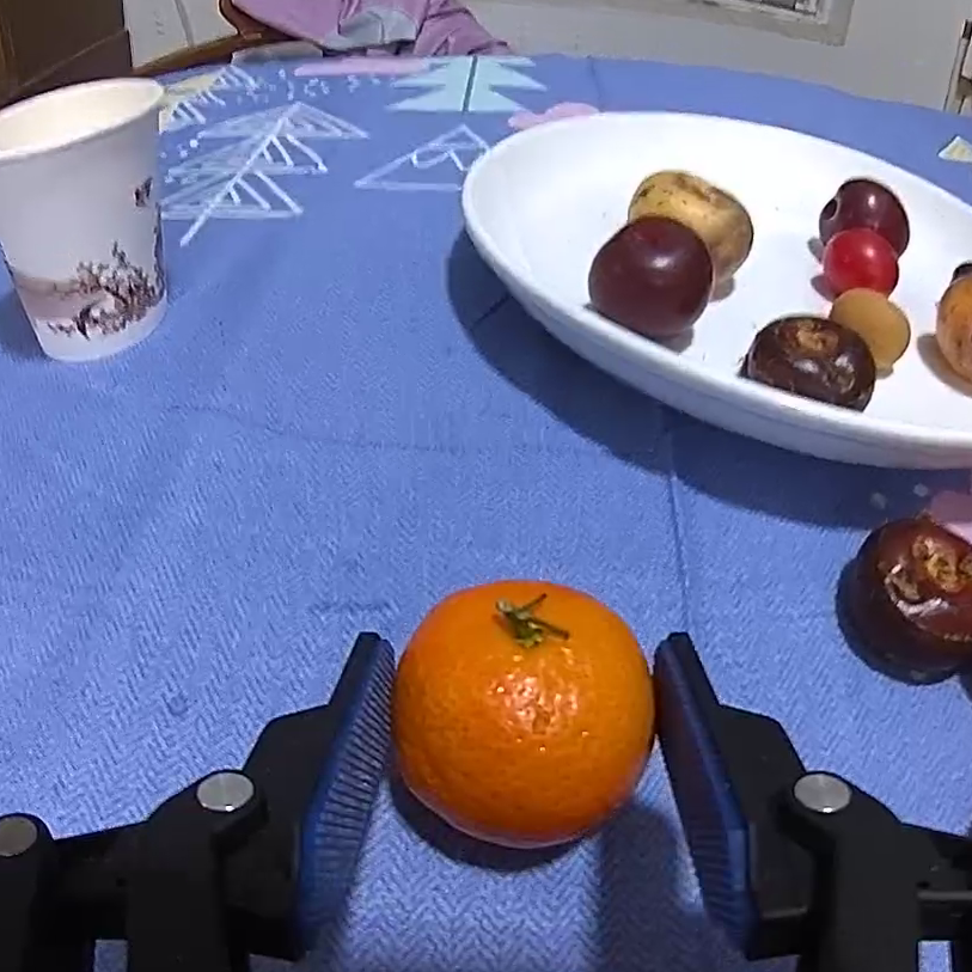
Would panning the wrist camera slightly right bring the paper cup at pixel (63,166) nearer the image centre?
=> no
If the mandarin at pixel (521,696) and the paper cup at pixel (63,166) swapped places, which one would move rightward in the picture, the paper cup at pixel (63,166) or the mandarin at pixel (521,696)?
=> the paper cup
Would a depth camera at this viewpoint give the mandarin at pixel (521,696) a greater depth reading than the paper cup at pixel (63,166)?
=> no
